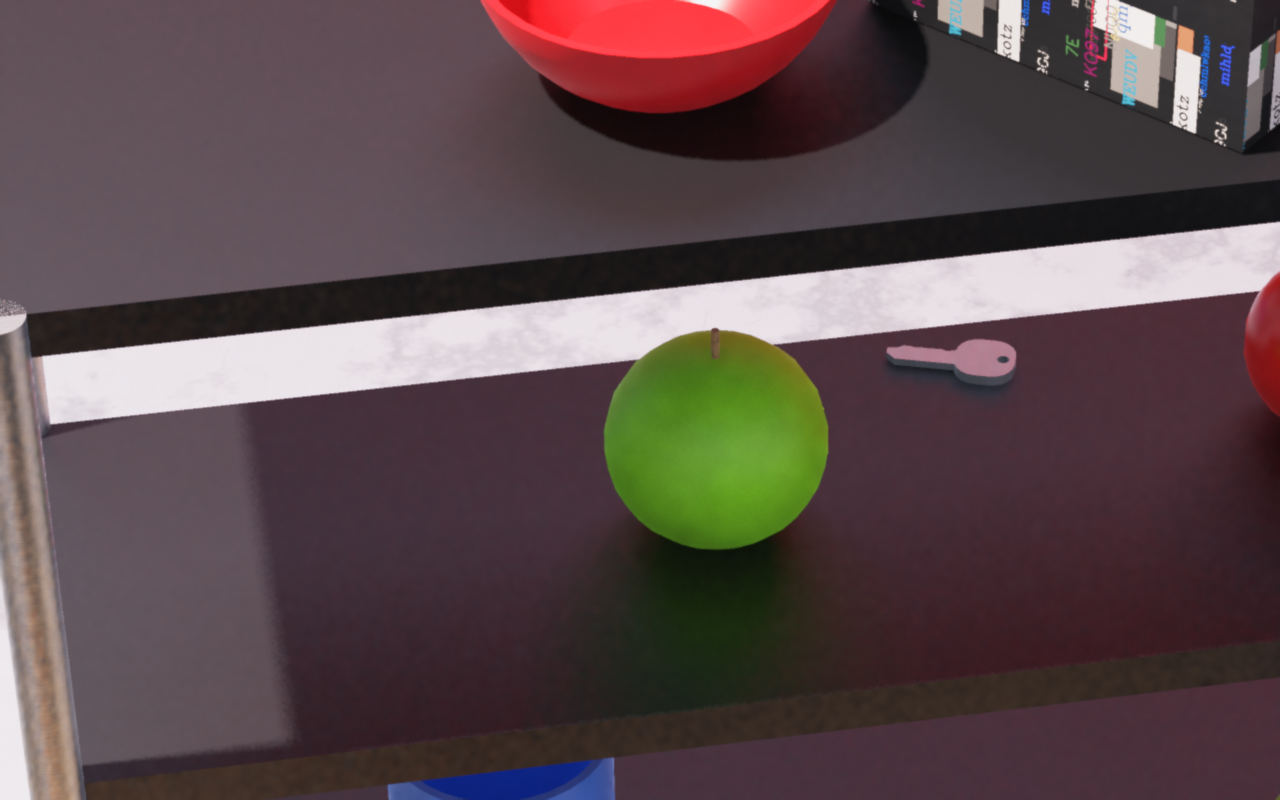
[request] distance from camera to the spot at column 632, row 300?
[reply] About 3.14 m
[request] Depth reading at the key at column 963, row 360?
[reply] About 1.48 m
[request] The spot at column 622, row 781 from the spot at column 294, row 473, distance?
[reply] About 0.20 m
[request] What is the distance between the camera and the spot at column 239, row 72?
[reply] About 1.32 m
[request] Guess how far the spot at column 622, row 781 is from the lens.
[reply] About 1.58 m
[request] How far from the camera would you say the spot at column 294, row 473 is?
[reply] About 1.44 m
